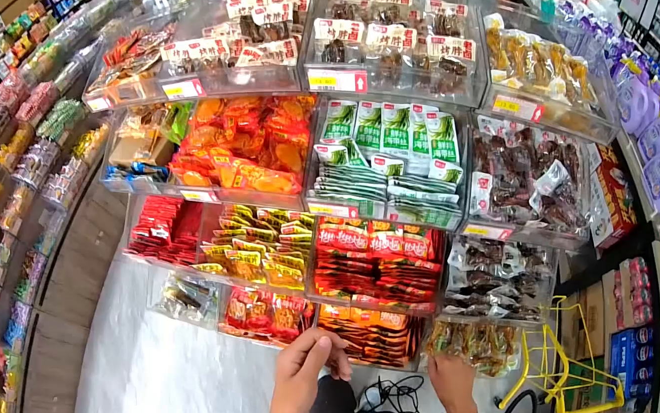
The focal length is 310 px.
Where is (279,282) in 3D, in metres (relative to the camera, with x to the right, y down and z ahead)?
(-0.124, 0.183, 0.724)

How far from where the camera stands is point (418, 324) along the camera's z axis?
2.505 ft

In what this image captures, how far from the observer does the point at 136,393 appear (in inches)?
52.61

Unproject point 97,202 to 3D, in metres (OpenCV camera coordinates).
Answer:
(-1.566, -0.069, 1.636)

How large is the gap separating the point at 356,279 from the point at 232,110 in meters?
0.466

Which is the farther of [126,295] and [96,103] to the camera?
[126,295]

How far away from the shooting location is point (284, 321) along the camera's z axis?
81.9 cm

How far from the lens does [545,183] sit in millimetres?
502

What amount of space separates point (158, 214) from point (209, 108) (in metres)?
0.418

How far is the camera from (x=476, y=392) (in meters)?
1.229

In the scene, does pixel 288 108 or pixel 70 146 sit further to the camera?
pixel 70 146

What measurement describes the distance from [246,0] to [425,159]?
48.7cm

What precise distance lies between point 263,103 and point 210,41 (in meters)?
0.191

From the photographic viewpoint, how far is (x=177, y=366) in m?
1.422

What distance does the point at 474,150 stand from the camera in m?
0.577

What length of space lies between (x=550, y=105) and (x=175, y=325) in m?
1.920

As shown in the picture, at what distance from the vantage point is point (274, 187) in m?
0.579

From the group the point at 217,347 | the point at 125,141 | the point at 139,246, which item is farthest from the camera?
the point at 217,347

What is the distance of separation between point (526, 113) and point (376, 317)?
615 mm

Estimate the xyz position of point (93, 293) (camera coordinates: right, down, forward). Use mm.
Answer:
(-1692, 577, 1649)

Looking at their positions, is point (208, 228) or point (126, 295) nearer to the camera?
point (208, 228)

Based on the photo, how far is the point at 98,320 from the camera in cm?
160.5

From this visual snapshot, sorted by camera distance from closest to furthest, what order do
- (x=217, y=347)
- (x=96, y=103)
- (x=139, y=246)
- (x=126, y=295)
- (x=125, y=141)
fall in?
(x=96, y=103), (x=125, y=141), (x=139, y=246), (x=217, y=347), (x=126, y=295)
